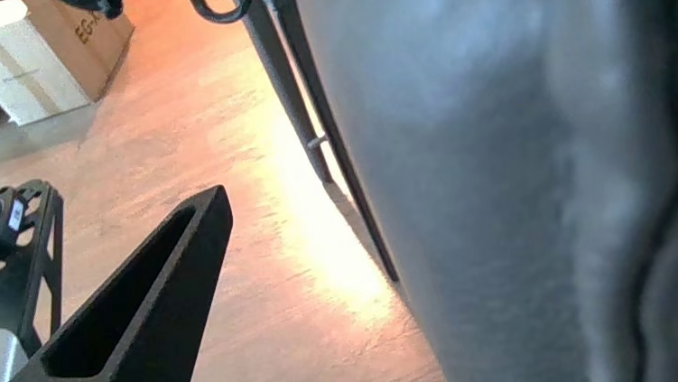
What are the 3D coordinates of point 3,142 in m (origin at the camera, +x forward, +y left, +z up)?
(1.995, 1.082, 0.154)

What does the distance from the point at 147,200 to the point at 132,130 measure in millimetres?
372

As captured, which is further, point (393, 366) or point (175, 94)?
point (175, 94)

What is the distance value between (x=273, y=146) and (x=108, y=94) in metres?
0.824

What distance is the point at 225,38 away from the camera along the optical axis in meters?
2.006

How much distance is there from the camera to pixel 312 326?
99.5 centimetres

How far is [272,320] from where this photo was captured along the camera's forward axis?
1.040 m

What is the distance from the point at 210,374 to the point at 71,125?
1.206 m

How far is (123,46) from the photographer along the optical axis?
7.132 ft

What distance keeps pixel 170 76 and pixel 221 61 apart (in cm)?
18.0

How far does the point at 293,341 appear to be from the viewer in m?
0.988

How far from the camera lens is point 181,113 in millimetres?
1718

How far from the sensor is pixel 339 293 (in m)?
1.030

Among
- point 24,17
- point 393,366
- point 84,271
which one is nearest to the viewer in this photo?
point 393,366

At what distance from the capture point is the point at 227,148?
1.501m

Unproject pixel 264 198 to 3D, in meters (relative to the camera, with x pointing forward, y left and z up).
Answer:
(1.302, 0.159, -0.018)

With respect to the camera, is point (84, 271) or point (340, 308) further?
point (84, 271)

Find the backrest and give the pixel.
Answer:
(500, 117)
